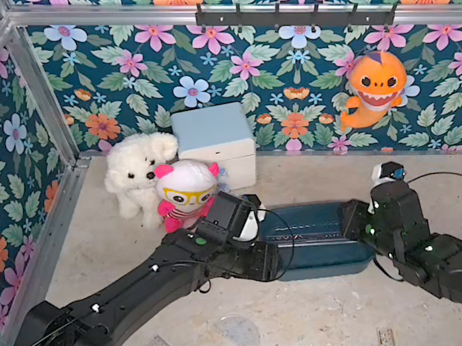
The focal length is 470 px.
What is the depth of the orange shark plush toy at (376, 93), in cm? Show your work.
Opposite edges: (352, 88), (401, 98)
Actual span ≈ 10.8 cm
Span in the image = √((401 − 352)² + (98 − 88)²) = 50 px
Distance from the camera = focal length × actual span ÷ span in the image = 470 × 10.8 ÷ 50 = 101.5 cm
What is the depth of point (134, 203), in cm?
106.0
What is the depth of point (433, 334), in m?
0.924
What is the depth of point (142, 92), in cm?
112.0
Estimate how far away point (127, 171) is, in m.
0.952
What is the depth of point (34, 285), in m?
1.034
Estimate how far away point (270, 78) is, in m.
1.098
